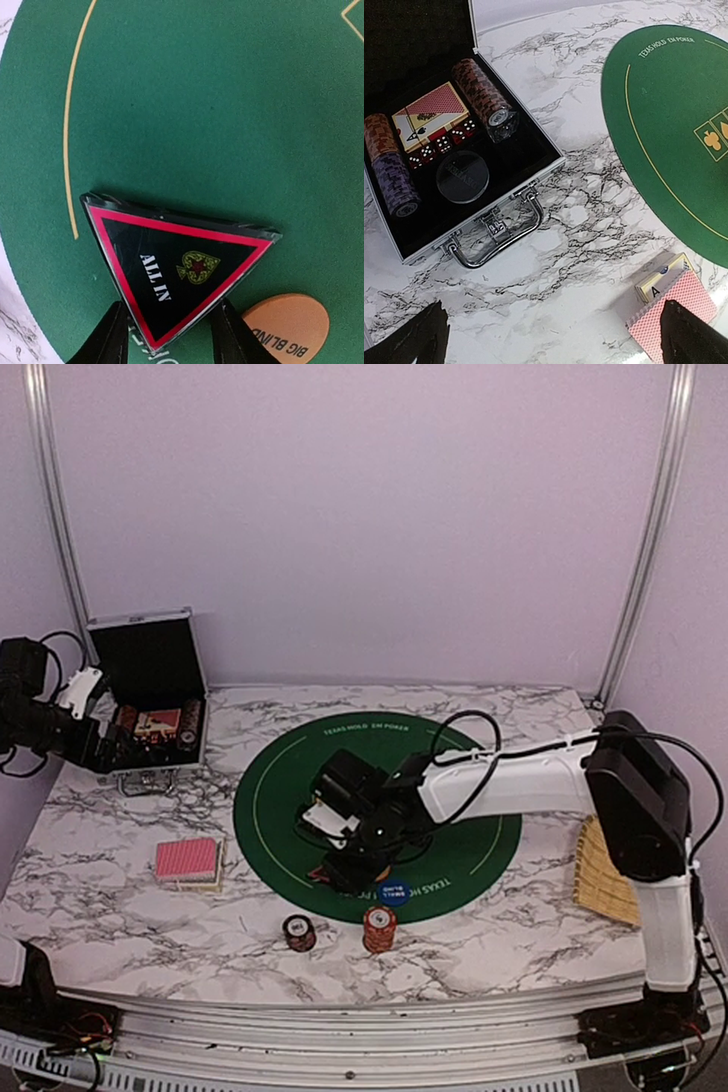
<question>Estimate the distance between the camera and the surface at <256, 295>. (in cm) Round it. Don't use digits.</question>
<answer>Nine centimetres</answer>
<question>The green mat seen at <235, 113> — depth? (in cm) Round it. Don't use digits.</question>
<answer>Nine centimetres</answer>
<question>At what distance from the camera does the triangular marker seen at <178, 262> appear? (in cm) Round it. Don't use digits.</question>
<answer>Eight centimetres</answer>
